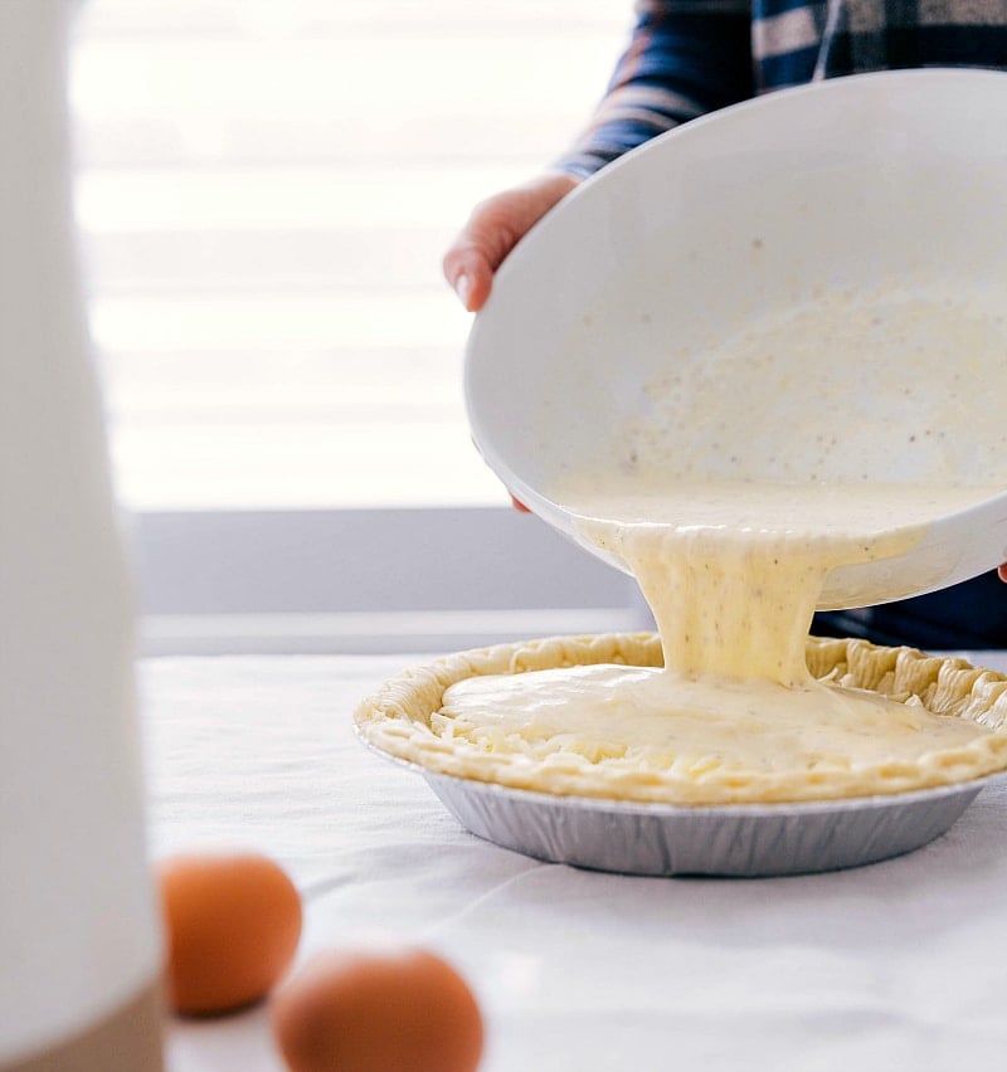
**Question:** From the camera, how far is the brown egg near <225, 929>?
A) 586 mm
B) 320 mm
C) 1965 mm
D) 1073 mm
**Answer:** A) 586 mm

**Question:** Find out if point <145, 917> is farther than 400 mm from the camera
A) No
B) Yes
**Answer:** B) Yes

**Question:** depth of point <183, 753>
A) 835 mm
B) 1481 mm
**Answer:** A) 835 mm

**Question:** Please determine whether point <830, 448> is closer to the camera than point <22, 651>.
A) No
B) Yes
**Answer:** A) No

